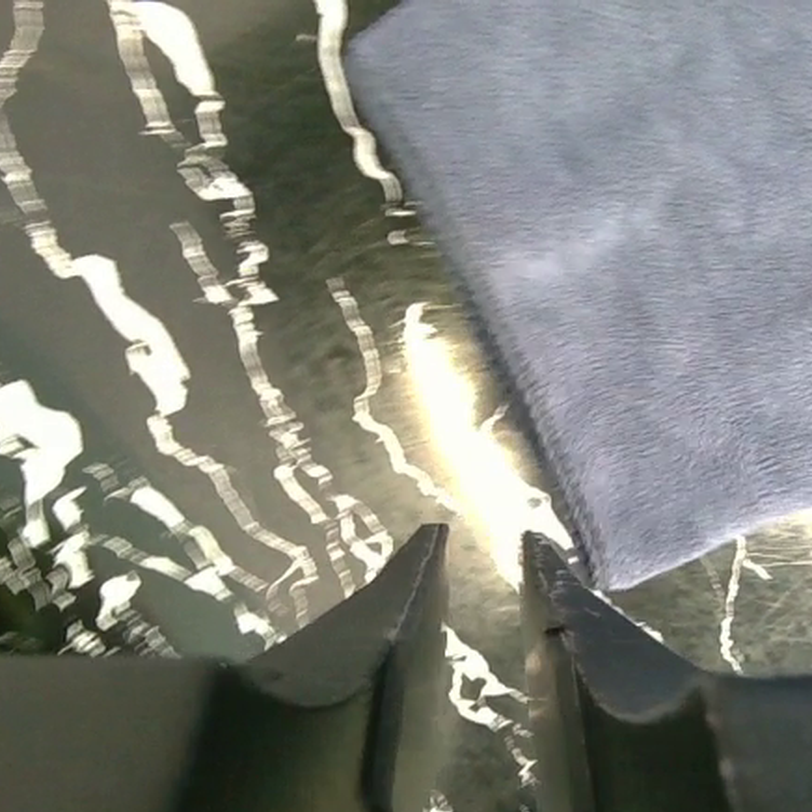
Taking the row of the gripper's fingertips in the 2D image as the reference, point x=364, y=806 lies below it.
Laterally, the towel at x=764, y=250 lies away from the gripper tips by 7.7 centimetres to the right.
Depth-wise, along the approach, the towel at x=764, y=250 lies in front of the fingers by 9.1 centimetres.
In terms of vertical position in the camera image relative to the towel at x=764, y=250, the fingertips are further down.
